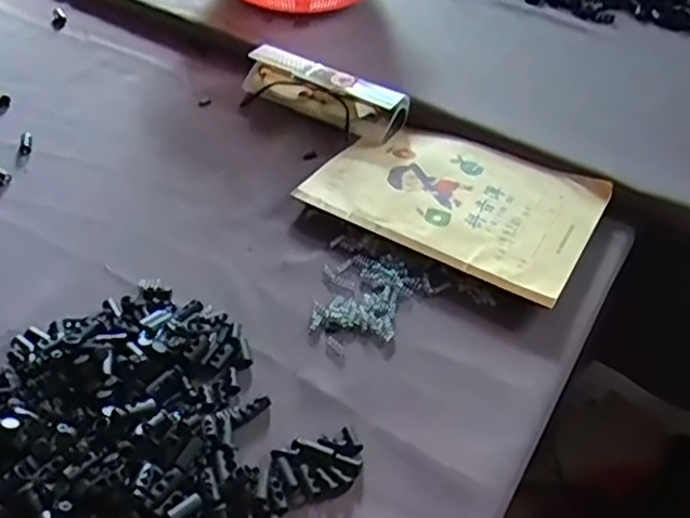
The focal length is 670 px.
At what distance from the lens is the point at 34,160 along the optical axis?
1.824 feet

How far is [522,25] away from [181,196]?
1.452ft

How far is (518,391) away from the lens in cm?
41.7

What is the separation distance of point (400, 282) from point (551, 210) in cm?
14.0

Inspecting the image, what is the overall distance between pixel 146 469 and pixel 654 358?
492 mm

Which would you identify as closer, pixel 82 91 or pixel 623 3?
pixel 82 91

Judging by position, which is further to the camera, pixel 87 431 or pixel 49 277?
pixel 49 277

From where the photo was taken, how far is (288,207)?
0.520 m

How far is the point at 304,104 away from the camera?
613mm

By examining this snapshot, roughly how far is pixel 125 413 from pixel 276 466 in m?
0.089

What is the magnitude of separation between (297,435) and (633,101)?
2.121ft

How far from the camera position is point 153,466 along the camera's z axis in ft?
1.189

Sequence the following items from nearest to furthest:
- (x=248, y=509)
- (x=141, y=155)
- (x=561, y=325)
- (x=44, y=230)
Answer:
(x=248, y=509) → (x=561, y=325) → (x=44, y=230) → (x=141, y=155)

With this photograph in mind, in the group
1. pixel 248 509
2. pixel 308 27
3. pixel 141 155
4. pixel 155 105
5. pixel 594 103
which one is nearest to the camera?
pixel 248 509

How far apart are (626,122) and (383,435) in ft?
2.052

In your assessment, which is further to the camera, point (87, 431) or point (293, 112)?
point (293, 112)

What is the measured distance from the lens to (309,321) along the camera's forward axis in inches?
17.62

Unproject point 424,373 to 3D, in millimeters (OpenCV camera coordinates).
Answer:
(50, 73, 427)

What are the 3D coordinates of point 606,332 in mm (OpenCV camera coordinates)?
(254, 71, 654)

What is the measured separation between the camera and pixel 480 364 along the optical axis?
0.428 metres

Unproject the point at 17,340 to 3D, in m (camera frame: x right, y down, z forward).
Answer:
(-0.207, 0.052, 0.425)

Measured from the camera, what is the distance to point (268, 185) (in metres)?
0.540

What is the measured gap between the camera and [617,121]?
2.833ft
